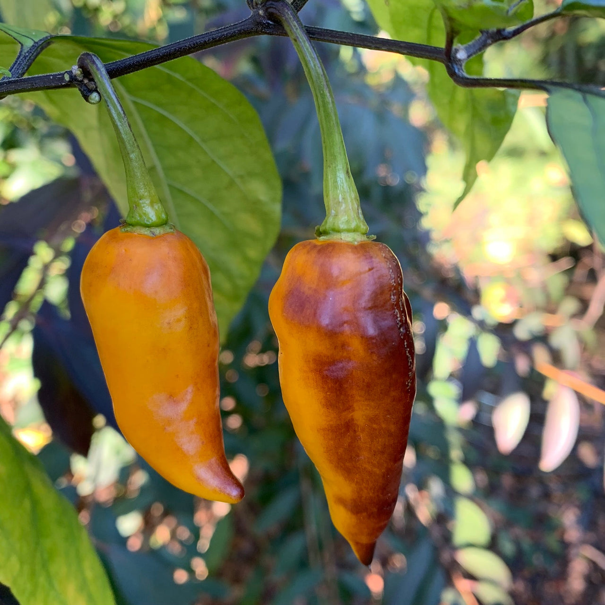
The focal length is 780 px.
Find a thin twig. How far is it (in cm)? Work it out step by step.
Location: (502, 34)
Endpoints: (463, 49), (557, 12)
Size in the image = sqrt((557 - 463)^2 + (49 - 12)^2) = 101 px
True size: about 1.9 cm
Depth = focal length * true size / size in the image = 780 * 1.9 / 101 = 14.7 cm
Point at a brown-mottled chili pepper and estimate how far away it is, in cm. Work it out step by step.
Location: (343, 339)
Endpoints: (284, 4), (365, 563)
Size in the image = sqrt((365 - 284)^2 + (563 - 4)^2) = 565 px
True size: about 9.7 cm
Depth = focal length * true size / size in the image = 780 * 9.7 / 565 = 13.4 cm
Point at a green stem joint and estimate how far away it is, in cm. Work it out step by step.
Location: (131, 154)
Endpoints: (90, 53), (156, 234)
Size in the image = sqrt((156 - 90)^2 + (234 - 53)^2) = 193 px
True size: about 3.5 cm
Depth = focal length * true size / size in the image = 780 * 3.5 / 193 = 14.1 cm
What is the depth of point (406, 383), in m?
0.133
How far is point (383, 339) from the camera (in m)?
0.129
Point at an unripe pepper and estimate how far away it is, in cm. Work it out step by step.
Location: (157, 328)
Endpoints: (93, 56), (196, 494)
Size in the image = sqrt((196 - 93)^2 + (494 - 56)^2) = 450 px
True size: about 8.1 cm
Depth = focal length * true size / size in the image = 780 * 8.1 / 450 = 14.0 cm
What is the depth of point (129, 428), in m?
0.146
